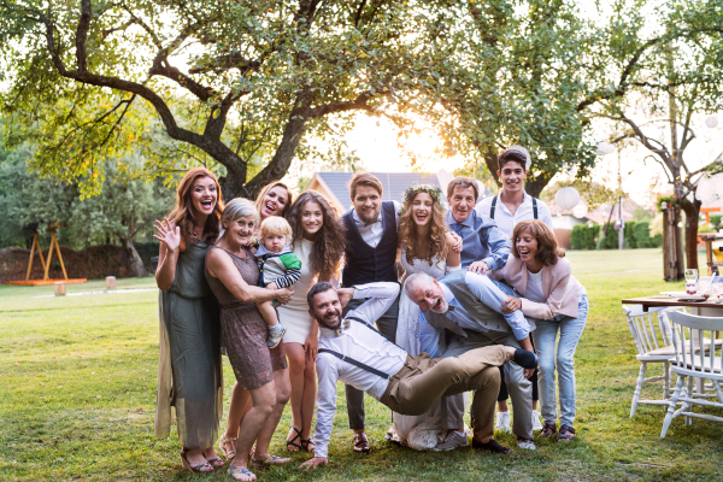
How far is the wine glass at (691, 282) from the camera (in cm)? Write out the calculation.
Opposite edges: (691, 268), (691, 294)
Physical span: about 24.6 cm
Span in pixels = 294 - 268 = 26 px
Focal length: about 620 px
Distance = focal length * physical span / span in pixels = 620 * 24.6 / 26 = 586.6 cm
